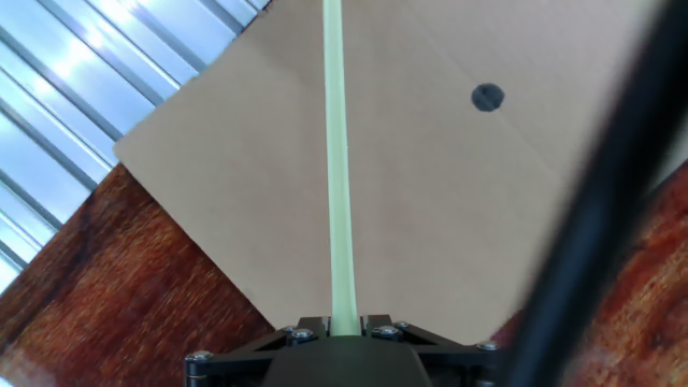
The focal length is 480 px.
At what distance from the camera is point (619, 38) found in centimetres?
35.6

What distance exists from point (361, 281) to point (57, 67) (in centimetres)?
27.4

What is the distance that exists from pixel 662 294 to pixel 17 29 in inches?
20.51

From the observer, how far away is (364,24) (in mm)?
353

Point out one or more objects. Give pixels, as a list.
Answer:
- black cable (602, 194)
- handle (338, 161)

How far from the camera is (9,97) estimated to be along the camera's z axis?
1.177ft

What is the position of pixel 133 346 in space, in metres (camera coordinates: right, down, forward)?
(-0.160, 0.109, 0.364)

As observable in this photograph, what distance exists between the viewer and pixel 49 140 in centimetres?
36.0

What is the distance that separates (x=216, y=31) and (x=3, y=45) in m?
0.159

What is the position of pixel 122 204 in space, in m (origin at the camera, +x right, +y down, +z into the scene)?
(-0.167, 0.003, 0.360)

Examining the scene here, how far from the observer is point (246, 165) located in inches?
13.98

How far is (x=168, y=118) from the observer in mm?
354

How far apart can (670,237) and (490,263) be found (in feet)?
0.454

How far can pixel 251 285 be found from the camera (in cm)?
35.8

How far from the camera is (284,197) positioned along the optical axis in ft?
1.168
